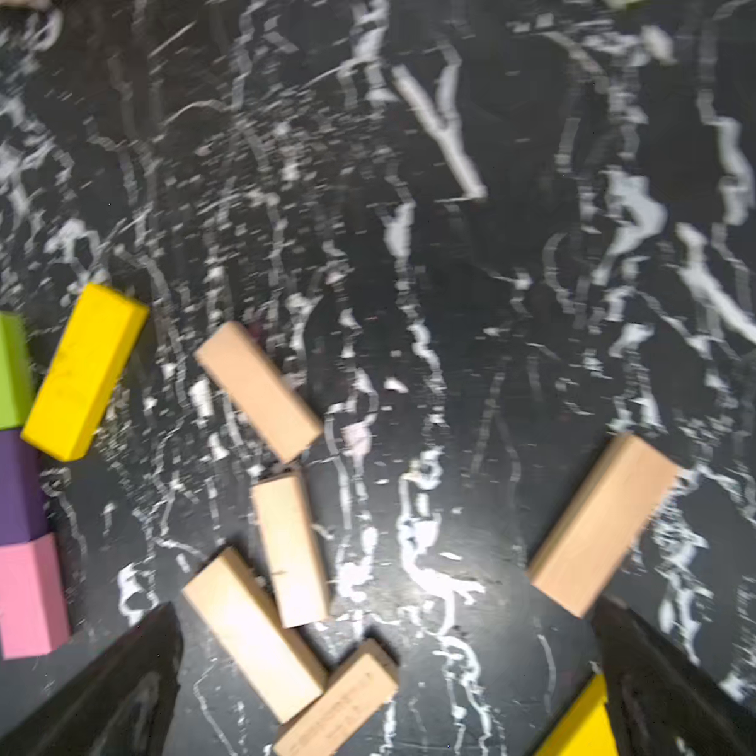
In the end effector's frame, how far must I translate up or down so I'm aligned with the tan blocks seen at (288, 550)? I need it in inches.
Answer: 3.6 in down
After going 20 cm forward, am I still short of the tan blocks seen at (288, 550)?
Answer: no
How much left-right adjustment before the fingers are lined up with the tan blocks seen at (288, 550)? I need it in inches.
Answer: 2.3 in to the left
